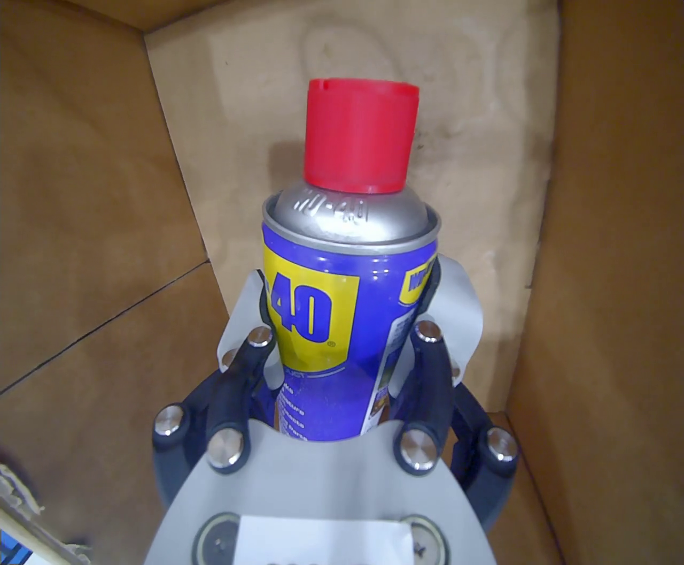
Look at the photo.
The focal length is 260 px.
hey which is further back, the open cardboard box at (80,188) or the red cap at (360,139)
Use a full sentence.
Comparing how far the open cardboard box at (80,188) and the red cap at (360,139) are from the camera, the farther is the open cardboard box.
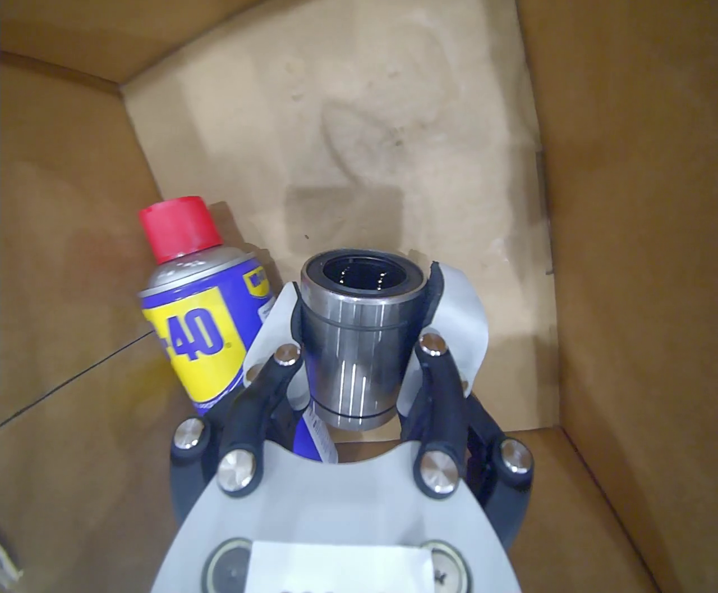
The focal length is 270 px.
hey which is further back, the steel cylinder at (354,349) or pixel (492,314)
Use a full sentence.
Comparing how far the steel cylinder at (354,349) and pixel (492,314) are from the camera, the farther is pixel (492,314).
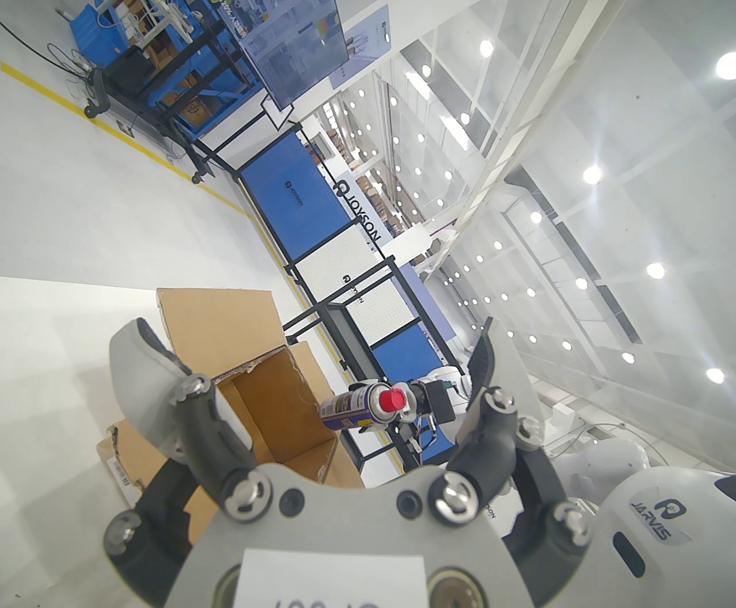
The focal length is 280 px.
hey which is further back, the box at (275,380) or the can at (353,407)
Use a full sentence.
Comparing how far the box at (275,380) and the can at (353,407) are from the camera, the farther is the box.
